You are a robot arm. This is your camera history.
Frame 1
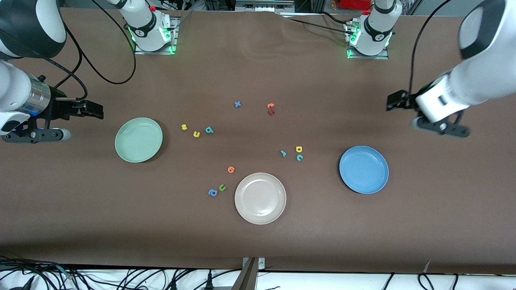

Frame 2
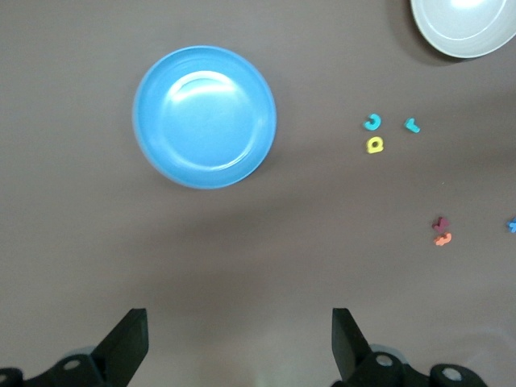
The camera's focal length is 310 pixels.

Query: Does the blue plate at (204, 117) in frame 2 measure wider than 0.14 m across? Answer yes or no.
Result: Yes
